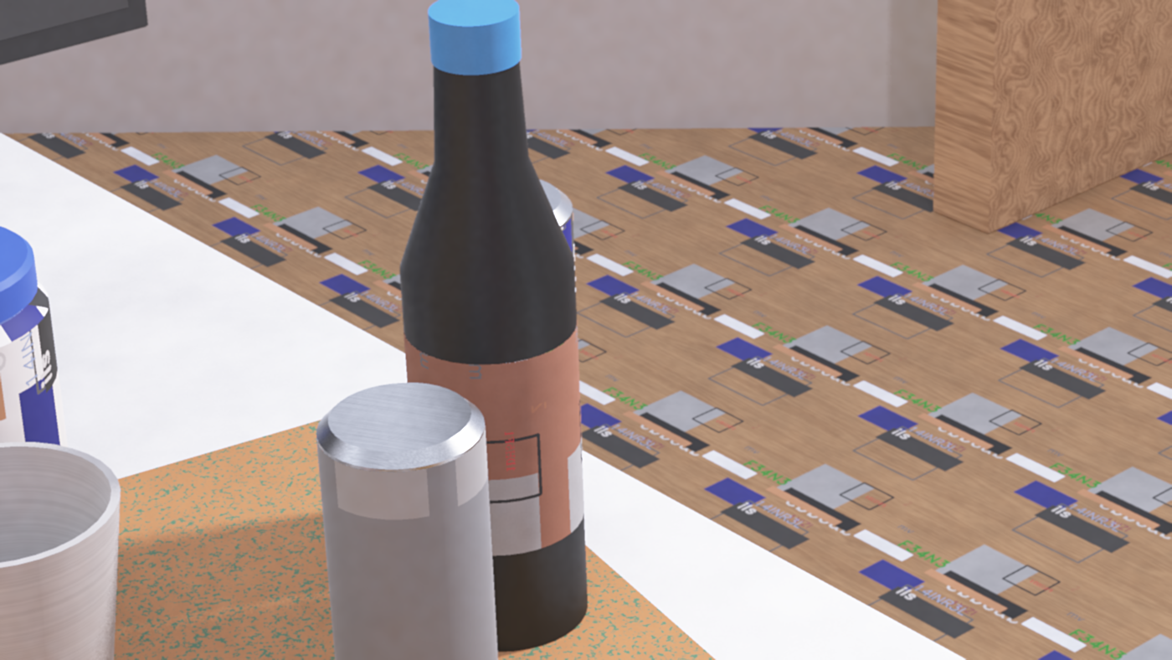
Work out how far the point at (x=645, y=544) is from the camera's viewpoint. Reply in plain English.
=> Its depth is about 3.7 ft.
Tell me which of the point at (x=101, y=7) and the bottle located at (x=501, y=318) is more distant from the lens. Reply in plain English.
=> The point at (x=101, y=7) is farther.
whether the point at (x=220, y=357) is farther from the viewer than the point at (x=168, y=611)
Return a boolean.
=> True
Which is at less depth: the point at (x=938, y=336) or the point at (x=60, y=430)? Reply in plain English.
=> Closer: the point at (x=60, y=430)
For the log: distance between the point at (x=220, y=357) and the bottle located at (x=501, y=318)? Reply in plain English.
=> Just about 1.0 ft.
